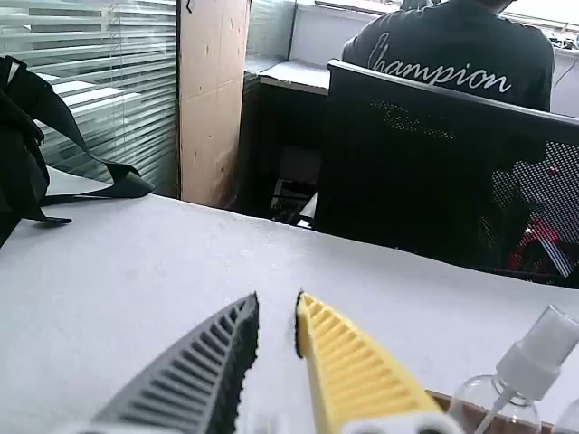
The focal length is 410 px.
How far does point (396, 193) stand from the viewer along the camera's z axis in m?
0.586

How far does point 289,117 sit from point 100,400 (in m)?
1.654

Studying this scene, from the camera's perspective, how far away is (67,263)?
387 millimetres

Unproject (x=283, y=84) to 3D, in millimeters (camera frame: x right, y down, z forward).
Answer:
(-25, -535, 1641)

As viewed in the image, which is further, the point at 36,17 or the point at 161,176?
the point at 161,176

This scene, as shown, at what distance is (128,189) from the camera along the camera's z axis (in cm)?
51.6

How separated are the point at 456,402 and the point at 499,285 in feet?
0.937

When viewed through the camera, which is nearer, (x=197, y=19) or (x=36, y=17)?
(x=36, y=17)

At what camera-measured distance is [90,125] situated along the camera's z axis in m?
0.789

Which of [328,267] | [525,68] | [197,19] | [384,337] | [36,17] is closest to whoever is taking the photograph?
[384,337]

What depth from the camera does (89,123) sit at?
2.577ft

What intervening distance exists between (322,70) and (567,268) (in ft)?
5.364

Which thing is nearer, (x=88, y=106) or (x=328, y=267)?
(x=328, y=267)

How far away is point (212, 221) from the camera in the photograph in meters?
0.491

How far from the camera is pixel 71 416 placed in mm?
255

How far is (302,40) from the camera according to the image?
2.071 meters

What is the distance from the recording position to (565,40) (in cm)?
178.2

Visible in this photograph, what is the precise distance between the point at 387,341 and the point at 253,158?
1466 millimetres

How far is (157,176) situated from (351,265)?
2.424ft

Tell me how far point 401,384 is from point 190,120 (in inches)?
43.22

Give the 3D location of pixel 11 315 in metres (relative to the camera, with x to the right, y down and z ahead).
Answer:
(-0.220, 0.077, 0.323)

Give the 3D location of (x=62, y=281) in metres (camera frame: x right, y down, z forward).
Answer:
(-0.202, 0.057, 0.365)

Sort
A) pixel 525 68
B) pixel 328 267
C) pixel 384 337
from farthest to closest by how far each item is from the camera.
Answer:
pixel 525 68 > pixel 328 267 > pixel 384 337
